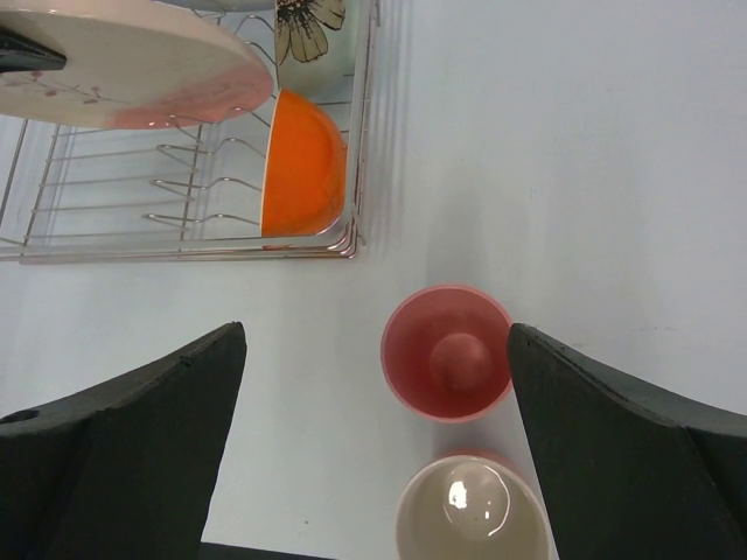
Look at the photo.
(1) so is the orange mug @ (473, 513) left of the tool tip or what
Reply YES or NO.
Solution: NO.
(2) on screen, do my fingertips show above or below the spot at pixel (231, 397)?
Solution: In the image, the fingertips are above the spot at pixel (231, 397).
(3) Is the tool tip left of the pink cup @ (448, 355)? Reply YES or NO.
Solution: YES.
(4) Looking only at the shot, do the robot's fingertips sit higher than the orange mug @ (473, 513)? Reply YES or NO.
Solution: YES.
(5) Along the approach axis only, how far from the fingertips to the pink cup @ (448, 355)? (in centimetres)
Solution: 10.0 cm ahead.
